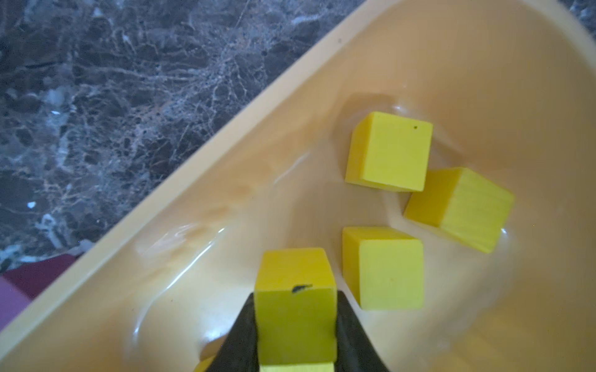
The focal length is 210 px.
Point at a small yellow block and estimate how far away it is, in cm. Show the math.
Position in the image: (462, 205)
Edges: (446, 235), (477, 173)
Size in pixels = sqrt((477 - 446)**2 + (235 - 173)**2) = 69 px
Physical size ~ 3.0 cm
Depth = focal length * physical size / size in pixels = 210 * 3.0 / 69 = 9.1 cm
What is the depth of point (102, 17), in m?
0.122
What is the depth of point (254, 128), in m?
0.060
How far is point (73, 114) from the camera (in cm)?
12.2
